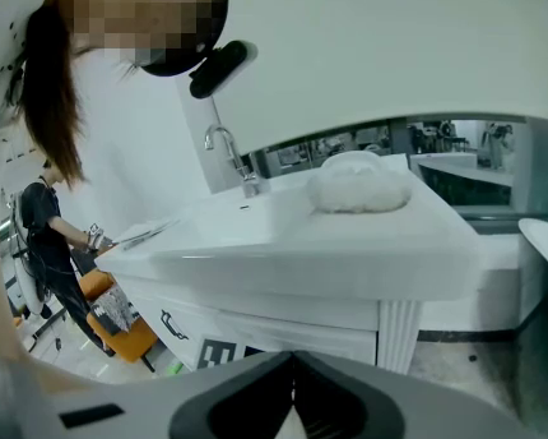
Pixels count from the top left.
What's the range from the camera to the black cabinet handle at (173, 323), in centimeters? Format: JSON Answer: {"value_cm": 51}
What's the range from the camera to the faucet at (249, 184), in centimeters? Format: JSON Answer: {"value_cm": 69}
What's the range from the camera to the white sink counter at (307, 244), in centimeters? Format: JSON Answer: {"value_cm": 17}
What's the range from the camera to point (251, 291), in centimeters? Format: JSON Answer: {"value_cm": 20}
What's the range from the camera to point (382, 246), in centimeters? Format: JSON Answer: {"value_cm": 13}
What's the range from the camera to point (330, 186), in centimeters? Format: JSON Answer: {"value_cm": 31}
